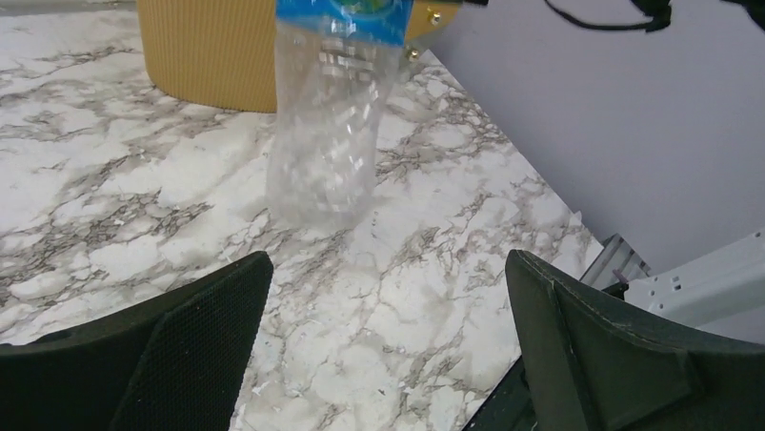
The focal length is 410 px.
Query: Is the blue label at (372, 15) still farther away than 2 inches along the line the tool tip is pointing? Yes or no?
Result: yes
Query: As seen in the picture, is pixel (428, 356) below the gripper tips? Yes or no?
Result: yes
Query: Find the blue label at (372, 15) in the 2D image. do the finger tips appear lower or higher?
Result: lower
